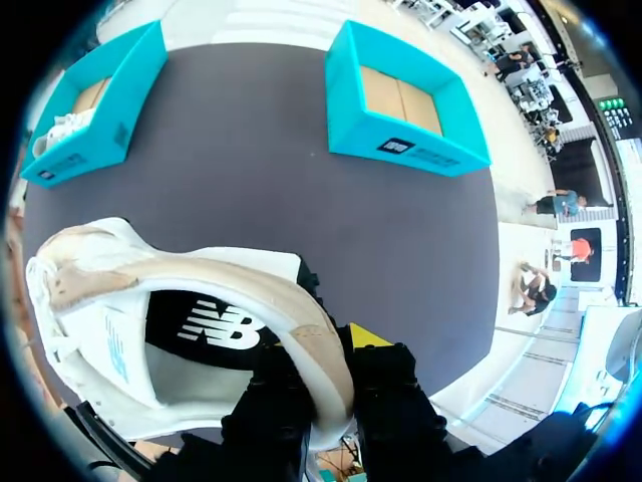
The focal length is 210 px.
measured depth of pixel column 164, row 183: 25.7cm
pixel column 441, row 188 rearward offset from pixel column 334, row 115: 15.3cm
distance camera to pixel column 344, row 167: 38.1cm
